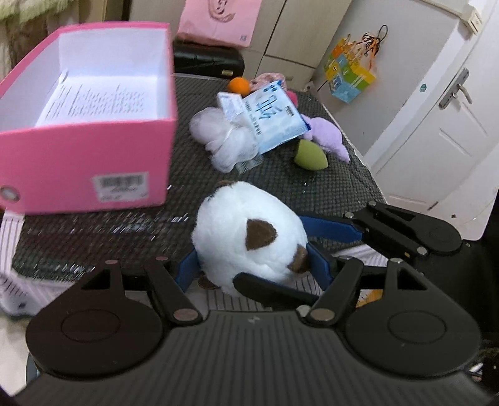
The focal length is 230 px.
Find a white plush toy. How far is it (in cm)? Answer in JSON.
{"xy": [245, 230], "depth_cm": 12.8}
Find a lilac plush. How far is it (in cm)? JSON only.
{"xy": [324, 133], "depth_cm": 36.3}
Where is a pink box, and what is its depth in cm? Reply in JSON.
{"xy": [89, 105], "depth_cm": 27.7}
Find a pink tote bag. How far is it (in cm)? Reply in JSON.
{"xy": [226, 23], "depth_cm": 78.5}
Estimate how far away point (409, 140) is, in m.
0.84
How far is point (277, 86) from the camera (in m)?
0.36
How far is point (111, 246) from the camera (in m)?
0.19
